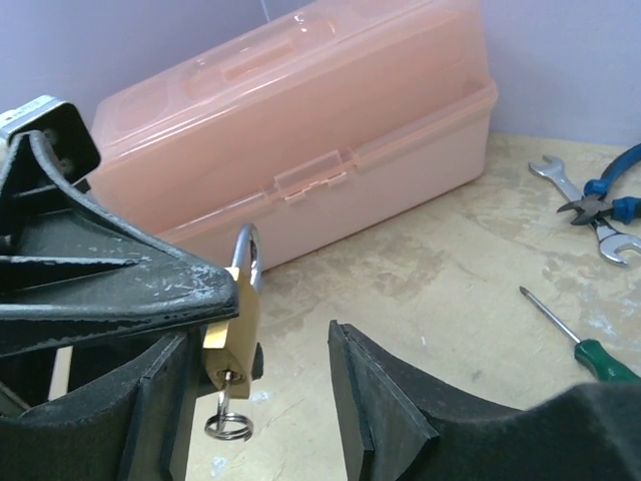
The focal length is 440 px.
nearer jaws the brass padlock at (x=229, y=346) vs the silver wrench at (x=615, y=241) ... The brass padlock.
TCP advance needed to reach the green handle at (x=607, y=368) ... 2.6 inches.
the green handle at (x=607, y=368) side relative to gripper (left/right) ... Right.
